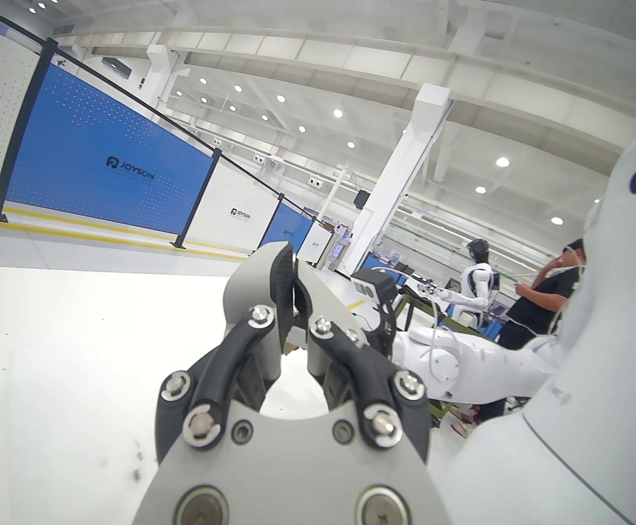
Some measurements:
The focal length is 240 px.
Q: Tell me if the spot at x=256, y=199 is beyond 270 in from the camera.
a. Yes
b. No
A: b. No
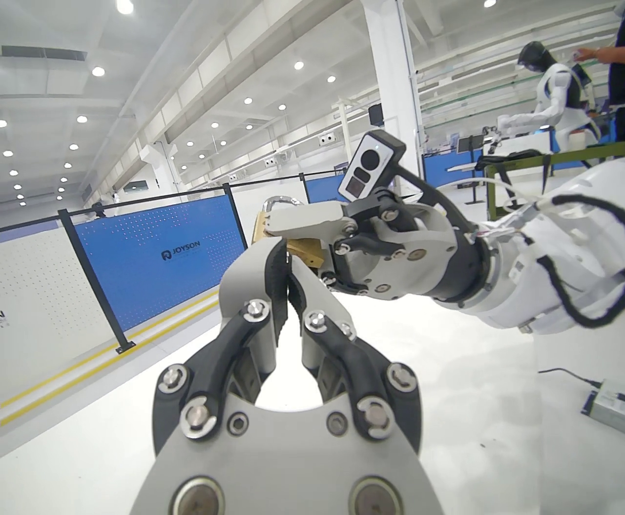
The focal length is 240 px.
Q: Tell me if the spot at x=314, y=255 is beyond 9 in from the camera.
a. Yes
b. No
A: b. No
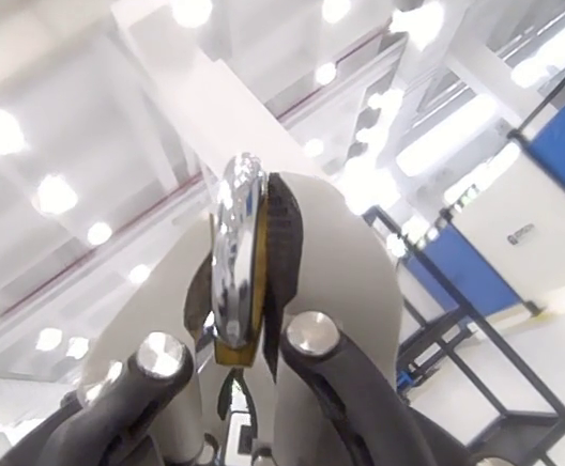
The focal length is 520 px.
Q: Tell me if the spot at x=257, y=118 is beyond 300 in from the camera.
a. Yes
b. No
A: b. No
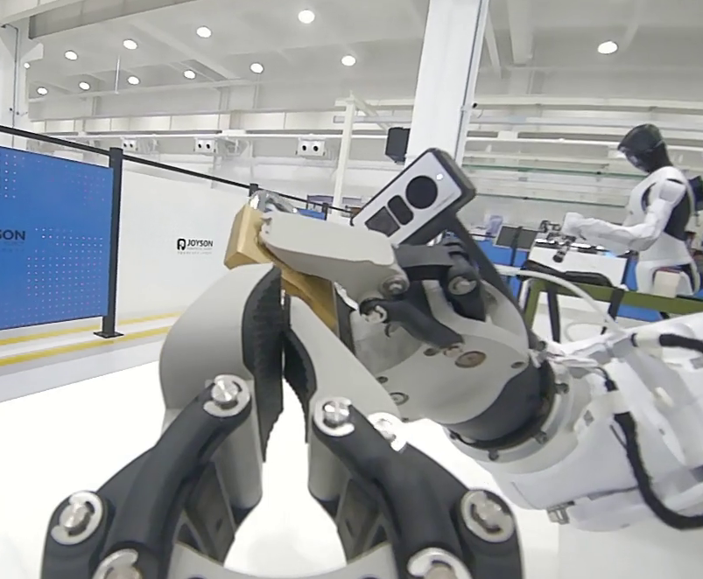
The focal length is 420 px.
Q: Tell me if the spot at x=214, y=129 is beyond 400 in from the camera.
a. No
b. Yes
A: a. No
